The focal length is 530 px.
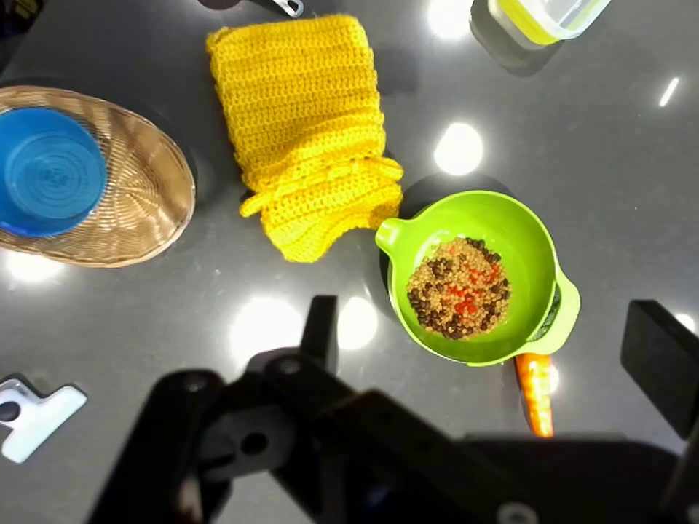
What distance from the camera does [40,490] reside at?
0.589 meters

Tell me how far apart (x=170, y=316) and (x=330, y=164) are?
0.244 meters

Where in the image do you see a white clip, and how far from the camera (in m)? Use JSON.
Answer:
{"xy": [38, 418], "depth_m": 0.564}

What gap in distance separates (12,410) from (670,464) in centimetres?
62.6

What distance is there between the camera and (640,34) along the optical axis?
2.268 feet

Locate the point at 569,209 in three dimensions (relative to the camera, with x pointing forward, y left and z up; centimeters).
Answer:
(68.7, -29.0, 7.0)

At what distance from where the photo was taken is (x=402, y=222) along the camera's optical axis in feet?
1.842

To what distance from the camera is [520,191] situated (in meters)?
0.673

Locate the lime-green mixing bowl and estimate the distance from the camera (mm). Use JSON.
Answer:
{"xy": [530, 255], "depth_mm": 625}

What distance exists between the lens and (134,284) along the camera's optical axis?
1.954 feet

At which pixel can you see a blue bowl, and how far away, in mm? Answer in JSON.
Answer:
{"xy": [57, 175], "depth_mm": 562}

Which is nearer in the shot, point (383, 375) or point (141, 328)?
point (141, 328)

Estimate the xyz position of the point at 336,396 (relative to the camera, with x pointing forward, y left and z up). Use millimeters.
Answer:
(103, 2, -26)

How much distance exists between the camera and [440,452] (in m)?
0.083

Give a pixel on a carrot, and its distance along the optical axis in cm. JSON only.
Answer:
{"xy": [536, 396], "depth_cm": 64.6}

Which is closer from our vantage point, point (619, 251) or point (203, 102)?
point (203, 102)

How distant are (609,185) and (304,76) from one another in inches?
16.65

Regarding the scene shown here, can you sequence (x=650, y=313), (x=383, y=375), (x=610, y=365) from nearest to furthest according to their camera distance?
(x=650, y=313), (x=383, y=375), (x=610, y=365)

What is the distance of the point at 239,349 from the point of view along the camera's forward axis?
620 millimetres

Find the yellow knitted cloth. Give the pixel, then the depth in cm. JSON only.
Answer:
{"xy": [304, 117], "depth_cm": 59.7}

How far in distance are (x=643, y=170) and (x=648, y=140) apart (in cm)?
4.1

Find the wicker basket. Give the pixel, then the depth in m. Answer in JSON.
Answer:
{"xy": [140, 207], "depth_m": 0.581}

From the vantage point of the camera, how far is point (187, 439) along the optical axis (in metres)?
0.093
